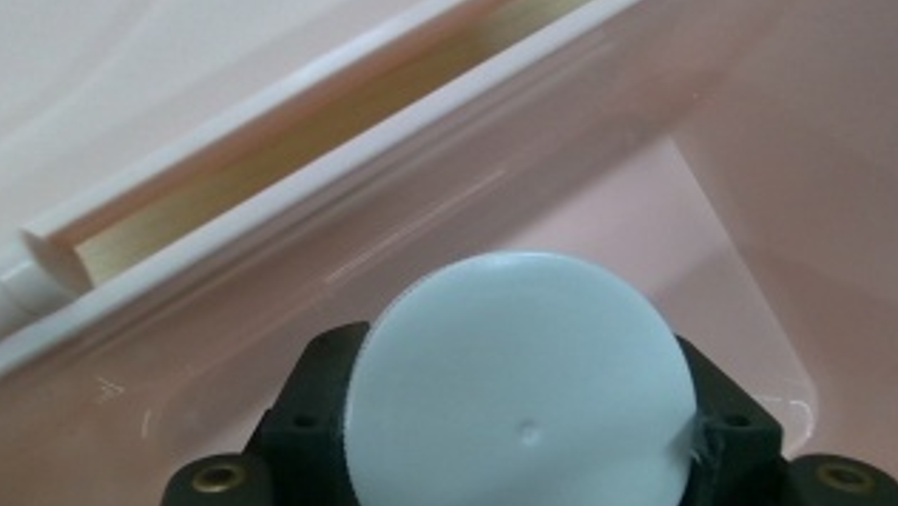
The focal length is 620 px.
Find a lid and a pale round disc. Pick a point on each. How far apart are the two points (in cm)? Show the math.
Lid: pixel (18, 103), depth ≈ 9.2 cm
Pale round disc: pixel (521, 410), depth ≈ 7.6 cm
Difference across the image ≈ 8.6 cm
Depth difference = 9.2 - 7.6 = 1.6 cm
Total distance = sqrt(difference across the image^2 + depth difference^2) = sqrt(8.6^2 + 1.6^2) = 8.7 cm
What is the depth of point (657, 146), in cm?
21.8
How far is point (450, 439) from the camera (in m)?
0.075
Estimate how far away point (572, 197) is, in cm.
21.2
